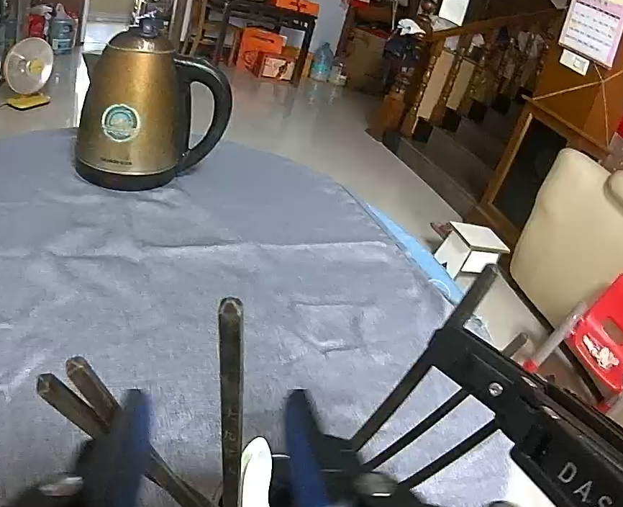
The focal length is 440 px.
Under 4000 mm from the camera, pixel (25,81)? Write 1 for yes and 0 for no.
1
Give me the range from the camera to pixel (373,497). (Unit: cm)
8.3
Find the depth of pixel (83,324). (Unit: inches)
13.9
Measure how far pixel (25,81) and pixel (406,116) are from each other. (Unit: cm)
258.7
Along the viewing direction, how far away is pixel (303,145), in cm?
268.7
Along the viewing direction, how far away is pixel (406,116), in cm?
318.5
